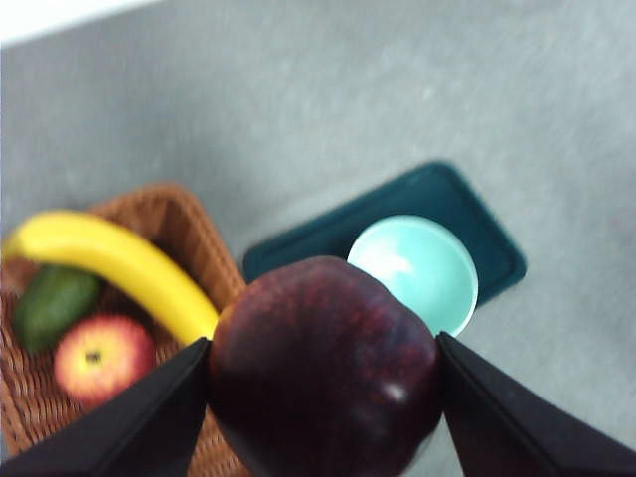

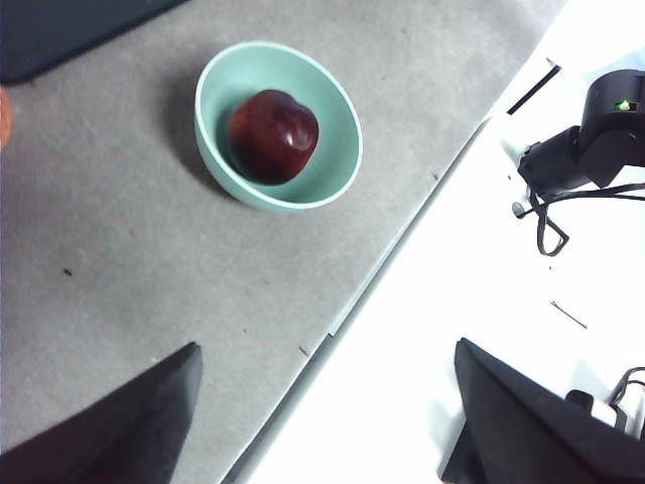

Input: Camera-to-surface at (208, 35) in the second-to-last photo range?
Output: 551 millimetres
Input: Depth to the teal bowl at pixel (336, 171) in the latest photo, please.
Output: 340 millimetres
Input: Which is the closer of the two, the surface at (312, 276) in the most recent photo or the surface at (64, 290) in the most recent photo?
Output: The surface at (64, 290) in the most recent photo
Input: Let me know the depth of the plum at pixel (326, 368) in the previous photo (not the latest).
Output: 93 millimetres
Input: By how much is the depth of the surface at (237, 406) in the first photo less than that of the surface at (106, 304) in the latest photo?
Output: 177 millimetres
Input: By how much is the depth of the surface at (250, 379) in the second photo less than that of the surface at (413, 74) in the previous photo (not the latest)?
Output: 261 millimetres
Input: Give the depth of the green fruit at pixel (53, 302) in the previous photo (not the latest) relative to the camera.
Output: 354 millimetres
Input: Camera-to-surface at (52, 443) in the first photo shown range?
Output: 75 millimetres
